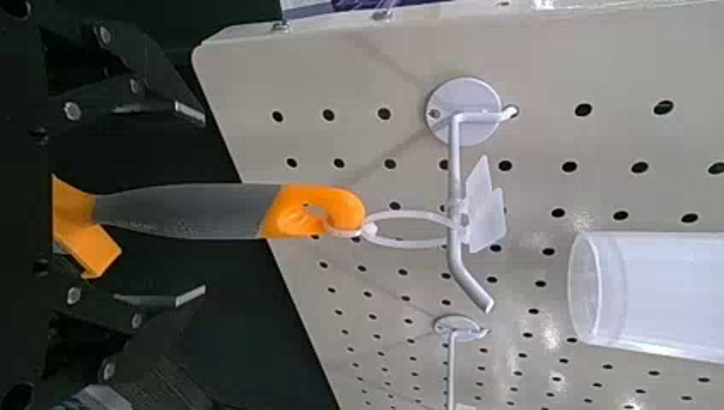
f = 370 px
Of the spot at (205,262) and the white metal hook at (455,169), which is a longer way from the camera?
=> spot at (205,262)
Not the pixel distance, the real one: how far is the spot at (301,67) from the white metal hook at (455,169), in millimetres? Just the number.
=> 91
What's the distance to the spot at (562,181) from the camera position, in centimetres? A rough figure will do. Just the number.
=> 18
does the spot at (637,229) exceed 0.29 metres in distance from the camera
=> no
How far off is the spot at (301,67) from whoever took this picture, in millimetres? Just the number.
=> 175
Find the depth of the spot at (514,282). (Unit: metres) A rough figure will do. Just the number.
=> 0.23
